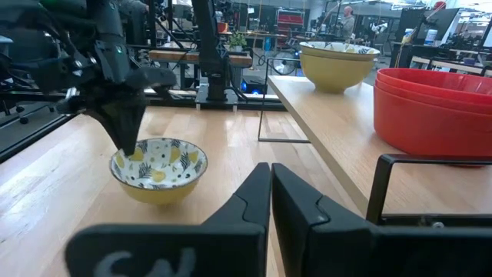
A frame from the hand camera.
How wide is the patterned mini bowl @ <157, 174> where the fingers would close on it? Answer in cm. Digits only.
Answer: 11.5
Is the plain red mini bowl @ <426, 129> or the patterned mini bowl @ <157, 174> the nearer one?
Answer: plain red mini bowl
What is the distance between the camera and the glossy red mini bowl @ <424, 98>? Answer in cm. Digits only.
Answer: 19.0
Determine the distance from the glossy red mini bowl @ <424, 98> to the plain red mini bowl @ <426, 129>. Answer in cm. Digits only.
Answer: 2.5
